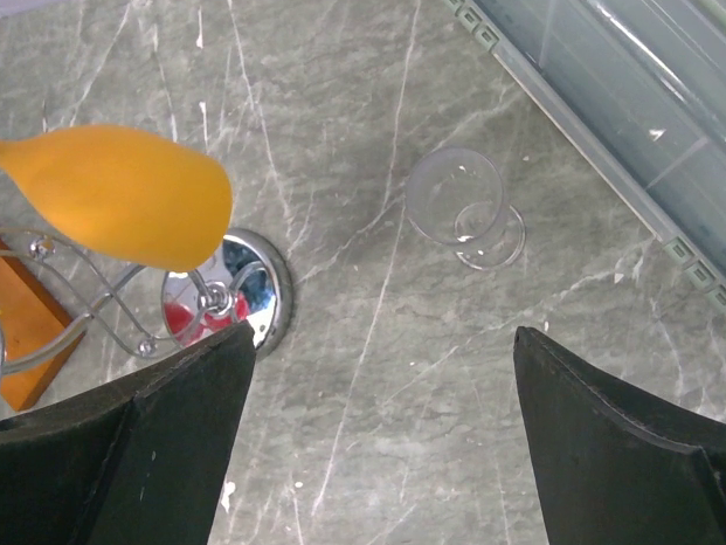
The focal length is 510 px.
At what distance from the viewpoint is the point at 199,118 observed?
57.0 cm

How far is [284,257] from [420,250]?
14.3 centimetres

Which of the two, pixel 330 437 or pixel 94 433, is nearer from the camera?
pixel 94 433

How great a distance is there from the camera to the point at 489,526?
0.46 meters

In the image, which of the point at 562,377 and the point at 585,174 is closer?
the point at 562,377

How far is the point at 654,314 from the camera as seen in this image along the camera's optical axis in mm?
418

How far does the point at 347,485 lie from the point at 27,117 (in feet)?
1.91

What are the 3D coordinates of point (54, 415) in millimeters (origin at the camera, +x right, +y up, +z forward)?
(-49, -23, 84)

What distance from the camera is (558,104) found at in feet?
1.12

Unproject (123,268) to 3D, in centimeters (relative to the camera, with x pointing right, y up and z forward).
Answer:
(-27.1, 0.5, 59.5)

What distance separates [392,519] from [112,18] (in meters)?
0.64

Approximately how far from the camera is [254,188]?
54.5 centimetres

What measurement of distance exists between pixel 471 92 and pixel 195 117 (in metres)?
0.30

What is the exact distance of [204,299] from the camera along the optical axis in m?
0.51

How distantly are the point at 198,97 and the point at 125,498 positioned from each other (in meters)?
0.56

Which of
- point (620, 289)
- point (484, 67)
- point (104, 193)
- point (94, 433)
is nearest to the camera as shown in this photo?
point (94, 433)

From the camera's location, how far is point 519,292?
1.491 ft

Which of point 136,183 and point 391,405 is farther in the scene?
point 391,405

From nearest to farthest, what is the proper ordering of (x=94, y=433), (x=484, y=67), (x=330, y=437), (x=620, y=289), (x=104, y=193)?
(x=94, y=433) → (x=104, y=193) → (x=620, y=289) → (x=484, y=67) → (x=330, y=437)

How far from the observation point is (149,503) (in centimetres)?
9.1

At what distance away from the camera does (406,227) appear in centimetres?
49.1

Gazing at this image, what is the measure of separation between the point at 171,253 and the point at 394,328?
235 millimetres

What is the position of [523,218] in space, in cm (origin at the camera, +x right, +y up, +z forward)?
(14.7, 5.0, 45.6)
